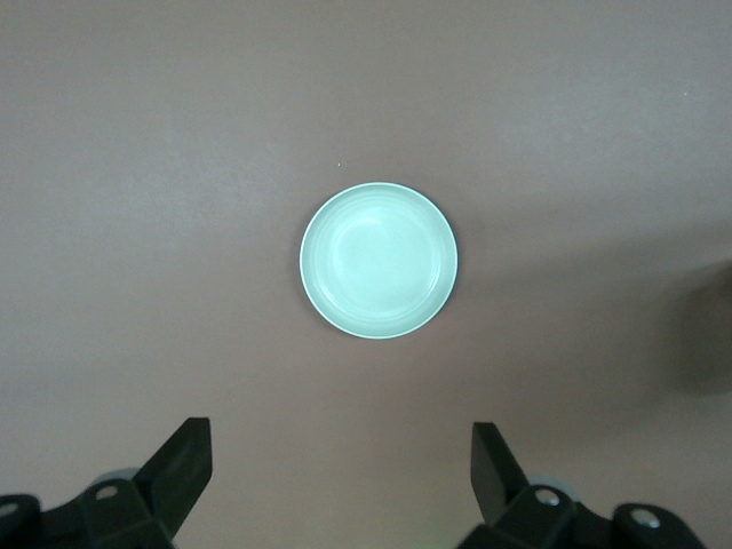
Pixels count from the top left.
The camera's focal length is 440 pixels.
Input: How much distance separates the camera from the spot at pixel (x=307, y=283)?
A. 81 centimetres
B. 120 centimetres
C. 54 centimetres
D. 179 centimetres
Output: C
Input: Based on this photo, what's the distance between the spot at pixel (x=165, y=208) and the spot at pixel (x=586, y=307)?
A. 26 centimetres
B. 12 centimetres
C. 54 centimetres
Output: C
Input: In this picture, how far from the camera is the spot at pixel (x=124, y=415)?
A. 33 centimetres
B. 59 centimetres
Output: B
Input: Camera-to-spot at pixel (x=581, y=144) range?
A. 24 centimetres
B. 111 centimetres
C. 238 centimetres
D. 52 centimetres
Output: D
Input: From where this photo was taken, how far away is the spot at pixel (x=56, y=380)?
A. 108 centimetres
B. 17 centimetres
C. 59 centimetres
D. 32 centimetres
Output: C
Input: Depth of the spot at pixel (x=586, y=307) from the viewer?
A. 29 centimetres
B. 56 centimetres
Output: B
